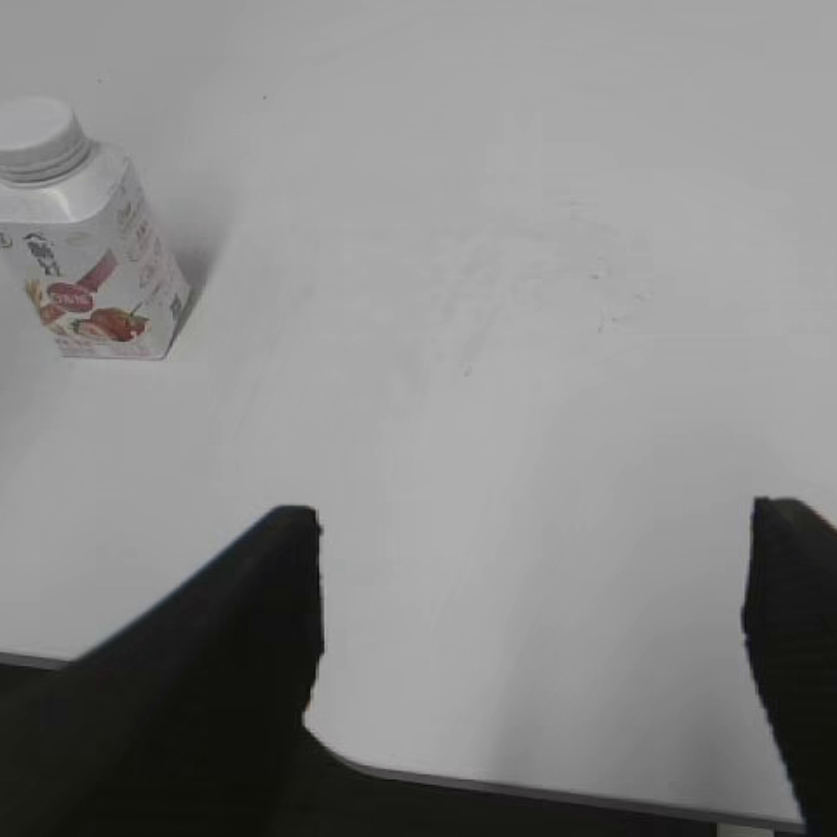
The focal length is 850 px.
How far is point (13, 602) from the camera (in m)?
0.363
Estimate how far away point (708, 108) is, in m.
0.576
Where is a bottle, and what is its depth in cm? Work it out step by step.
Pixel: (95, 253)
Edge pixels: (13, 101), (132, 357)
Apparent size = sqrt((132 - 13)**2 + (357 - 101)**2) = 282 px
Actual size ~ 12.8 cm
Depth = focal length * actual size / apparent size = 850 * 12.8 / 282 = 38.6 cm
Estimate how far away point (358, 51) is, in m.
0.615
